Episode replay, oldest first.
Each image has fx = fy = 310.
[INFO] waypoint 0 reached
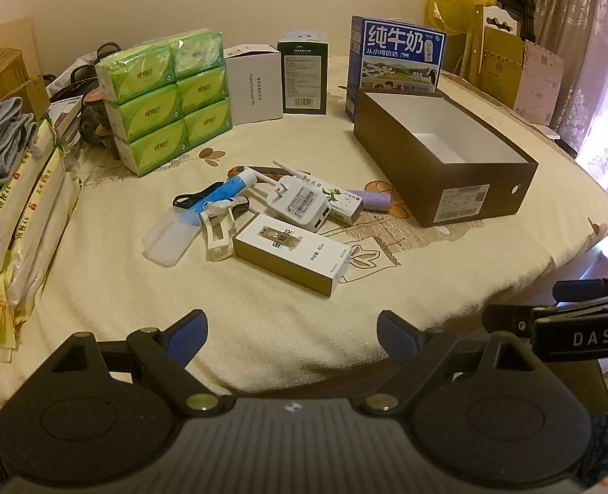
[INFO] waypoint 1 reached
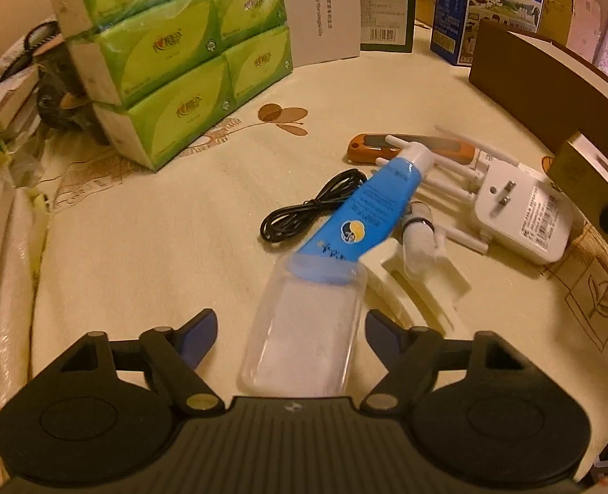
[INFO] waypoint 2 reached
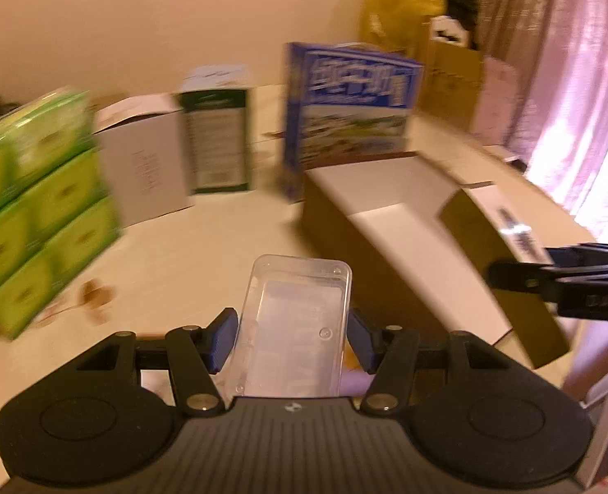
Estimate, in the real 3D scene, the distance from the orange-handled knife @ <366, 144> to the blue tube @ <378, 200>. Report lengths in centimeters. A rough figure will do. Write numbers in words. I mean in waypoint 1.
eight centimetres
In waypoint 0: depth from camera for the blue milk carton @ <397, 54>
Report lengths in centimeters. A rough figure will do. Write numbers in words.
sixty-one centimetres
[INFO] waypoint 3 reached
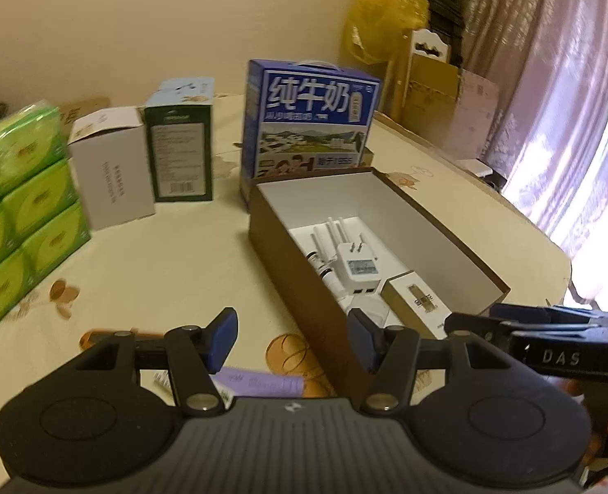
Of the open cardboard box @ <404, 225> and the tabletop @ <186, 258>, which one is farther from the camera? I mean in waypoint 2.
the open cardboard box
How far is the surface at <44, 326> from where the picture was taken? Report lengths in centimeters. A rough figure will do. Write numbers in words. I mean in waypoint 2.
thirty centimetres
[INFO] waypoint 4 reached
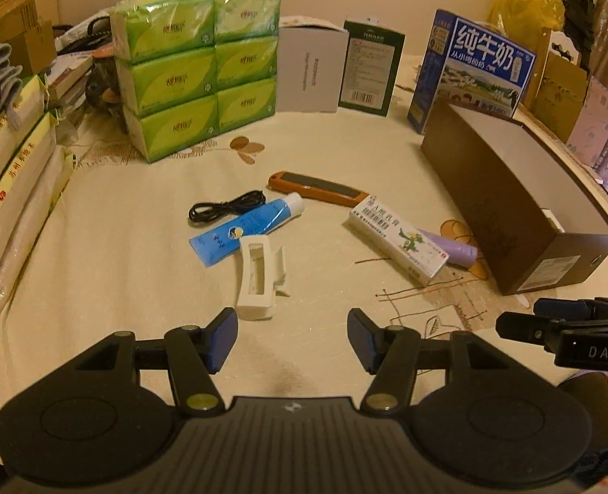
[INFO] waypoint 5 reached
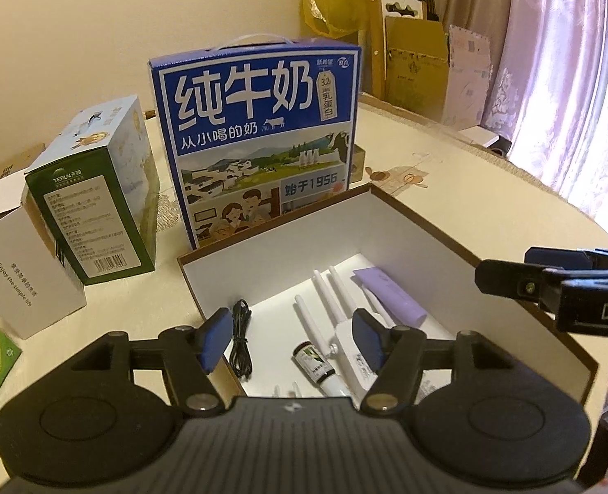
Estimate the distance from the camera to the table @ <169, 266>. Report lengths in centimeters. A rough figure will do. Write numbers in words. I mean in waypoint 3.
forty-five centimetres
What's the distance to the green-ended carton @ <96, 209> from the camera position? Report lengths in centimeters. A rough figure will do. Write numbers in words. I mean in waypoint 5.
thirty-one centimetres
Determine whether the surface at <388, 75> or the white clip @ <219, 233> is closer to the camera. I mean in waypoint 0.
the white clip @ <219, 233>
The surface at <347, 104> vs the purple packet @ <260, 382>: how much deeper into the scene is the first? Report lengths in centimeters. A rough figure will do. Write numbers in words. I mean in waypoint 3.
eighteen centimetres
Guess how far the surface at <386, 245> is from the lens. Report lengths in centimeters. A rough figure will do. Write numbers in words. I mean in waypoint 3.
fifty-seven centimetres
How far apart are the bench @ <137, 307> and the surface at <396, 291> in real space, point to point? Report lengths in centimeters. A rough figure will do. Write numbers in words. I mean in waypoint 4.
twenty-seven centimetres
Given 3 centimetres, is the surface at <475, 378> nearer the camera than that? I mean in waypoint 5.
no
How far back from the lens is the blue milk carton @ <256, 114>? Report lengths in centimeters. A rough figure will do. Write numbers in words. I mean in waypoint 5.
twenty-nine centimetres
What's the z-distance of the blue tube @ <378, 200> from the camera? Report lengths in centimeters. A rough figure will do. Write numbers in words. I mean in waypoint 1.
twenty-two centimetres
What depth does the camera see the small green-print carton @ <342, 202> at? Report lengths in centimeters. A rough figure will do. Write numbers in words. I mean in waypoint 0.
forty-five centimetres
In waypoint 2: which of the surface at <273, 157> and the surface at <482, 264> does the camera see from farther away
the surface at <273, 157>
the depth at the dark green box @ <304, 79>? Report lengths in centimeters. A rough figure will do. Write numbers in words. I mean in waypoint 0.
seventy centimetres
